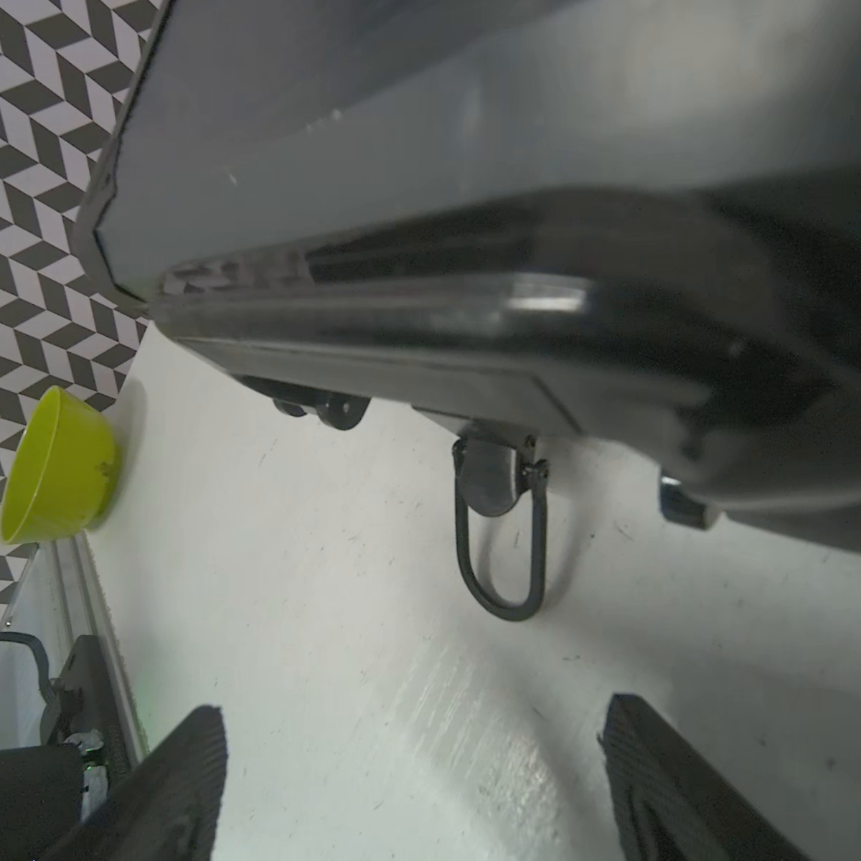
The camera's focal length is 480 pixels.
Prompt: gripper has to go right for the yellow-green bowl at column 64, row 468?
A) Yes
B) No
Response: B

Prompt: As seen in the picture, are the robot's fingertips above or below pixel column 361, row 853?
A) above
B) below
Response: A

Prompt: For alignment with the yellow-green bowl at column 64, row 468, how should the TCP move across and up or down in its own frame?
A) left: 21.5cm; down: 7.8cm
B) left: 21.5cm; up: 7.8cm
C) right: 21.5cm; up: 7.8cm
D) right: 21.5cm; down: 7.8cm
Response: A

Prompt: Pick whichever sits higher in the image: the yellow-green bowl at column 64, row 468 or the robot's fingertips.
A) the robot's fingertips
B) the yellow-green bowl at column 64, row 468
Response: B

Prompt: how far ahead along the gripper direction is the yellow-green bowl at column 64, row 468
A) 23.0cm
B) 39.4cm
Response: A

